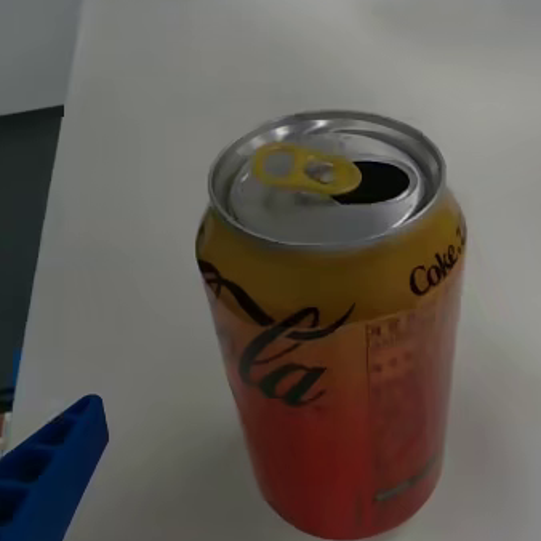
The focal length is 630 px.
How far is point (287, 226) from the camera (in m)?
0.134
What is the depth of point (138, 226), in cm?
33.3
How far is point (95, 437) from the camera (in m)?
0.130
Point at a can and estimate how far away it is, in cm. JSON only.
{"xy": [333, 280], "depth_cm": 13.0}
